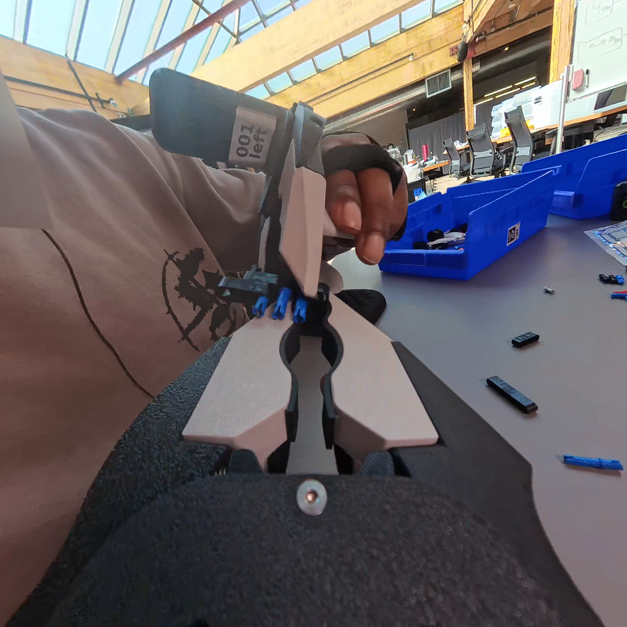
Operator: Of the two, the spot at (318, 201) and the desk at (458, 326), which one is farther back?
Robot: the desk at (458, 326)
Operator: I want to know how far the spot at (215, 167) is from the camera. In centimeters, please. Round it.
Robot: ~37 centimeters
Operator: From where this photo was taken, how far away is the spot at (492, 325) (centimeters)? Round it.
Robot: ~30 centimeters
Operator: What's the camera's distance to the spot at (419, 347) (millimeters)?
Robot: ~298 millimeters
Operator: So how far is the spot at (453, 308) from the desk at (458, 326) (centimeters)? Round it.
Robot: ~5 centimeters
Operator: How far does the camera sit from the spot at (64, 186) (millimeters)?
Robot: ~220 millimeters
